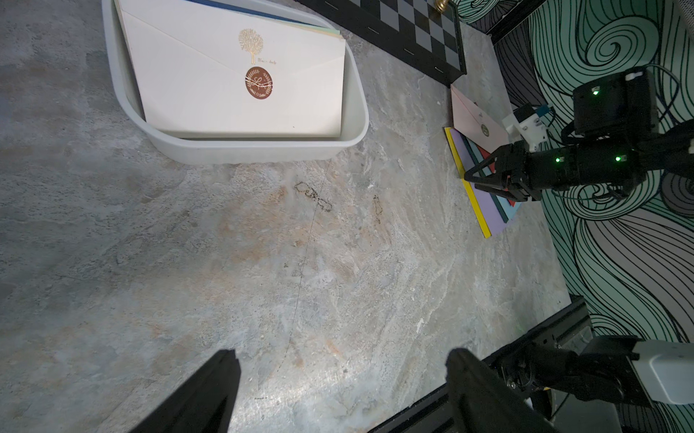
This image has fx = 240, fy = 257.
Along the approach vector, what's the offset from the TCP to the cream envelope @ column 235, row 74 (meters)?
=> Something like 0.226 meters.
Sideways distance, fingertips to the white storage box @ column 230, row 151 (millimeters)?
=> From here, 111 millimeters left.
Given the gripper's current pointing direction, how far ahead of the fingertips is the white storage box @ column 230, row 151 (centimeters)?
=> About 18.1 centimeters, forward only.
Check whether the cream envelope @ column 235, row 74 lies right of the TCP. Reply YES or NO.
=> NO
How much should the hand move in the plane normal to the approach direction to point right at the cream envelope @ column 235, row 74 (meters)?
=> Move 0.111 meters left and 0.101 meters up.
